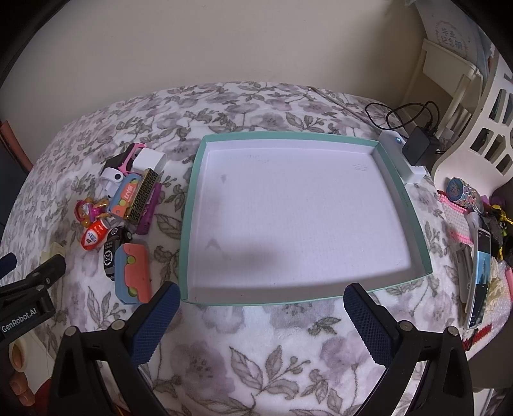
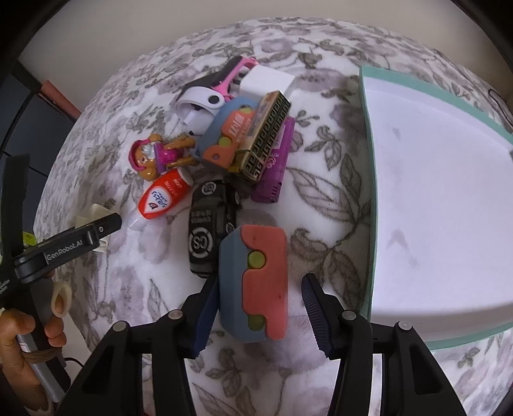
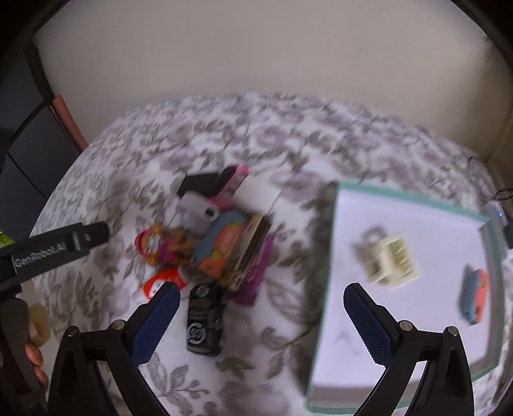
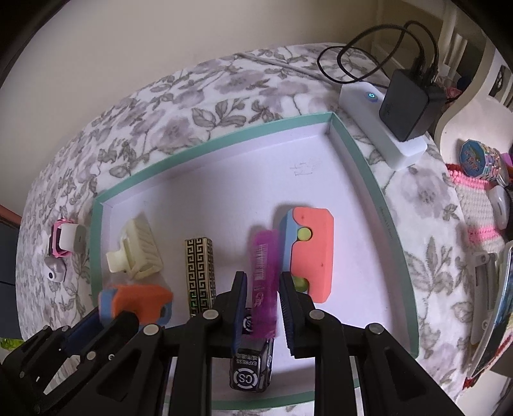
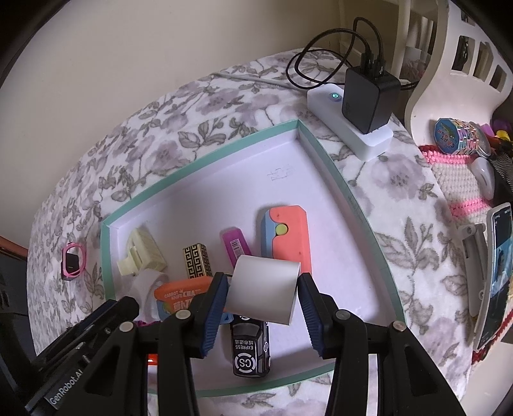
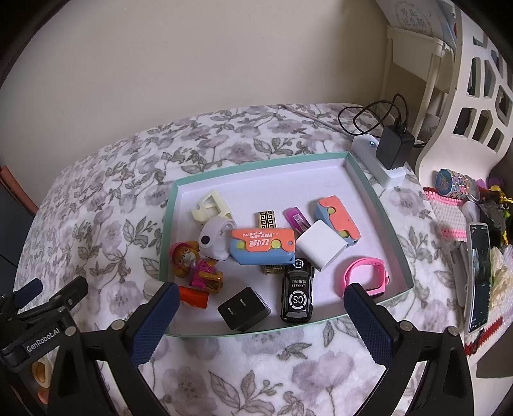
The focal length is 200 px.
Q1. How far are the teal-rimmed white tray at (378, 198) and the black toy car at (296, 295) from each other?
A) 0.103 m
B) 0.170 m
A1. B)

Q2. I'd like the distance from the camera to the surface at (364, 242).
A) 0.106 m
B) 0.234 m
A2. B)

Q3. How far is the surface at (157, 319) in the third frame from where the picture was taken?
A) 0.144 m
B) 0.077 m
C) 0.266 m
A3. B)

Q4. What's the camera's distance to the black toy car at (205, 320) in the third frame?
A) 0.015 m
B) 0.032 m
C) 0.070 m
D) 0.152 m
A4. D)

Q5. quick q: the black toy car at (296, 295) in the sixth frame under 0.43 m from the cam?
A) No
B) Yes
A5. B)

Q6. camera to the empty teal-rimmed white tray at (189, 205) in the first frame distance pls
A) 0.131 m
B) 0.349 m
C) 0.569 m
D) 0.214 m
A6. D)

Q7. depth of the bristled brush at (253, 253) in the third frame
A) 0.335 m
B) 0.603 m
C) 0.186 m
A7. C)

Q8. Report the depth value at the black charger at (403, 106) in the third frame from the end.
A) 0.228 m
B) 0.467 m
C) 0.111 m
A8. C)

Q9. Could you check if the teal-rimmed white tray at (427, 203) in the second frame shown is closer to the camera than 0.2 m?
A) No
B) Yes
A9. B)

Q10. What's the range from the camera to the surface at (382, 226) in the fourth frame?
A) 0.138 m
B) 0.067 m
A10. A)

